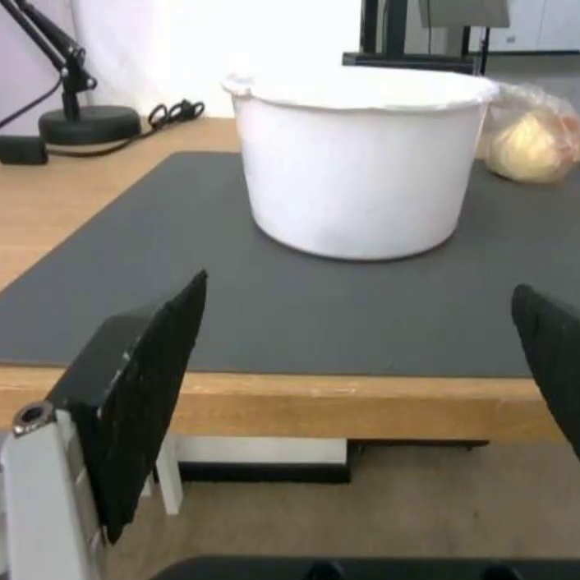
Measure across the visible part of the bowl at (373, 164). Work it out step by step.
Physical span ~ 17.8 cm
Edges: (241, 157), (471, 170)
Span in the image = sqrt((471 - 241)**2 + (170 - 157)**2) = 230 px
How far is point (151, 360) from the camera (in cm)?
9.4
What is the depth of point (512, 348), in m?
0.225
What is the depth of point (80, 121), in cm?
58.0
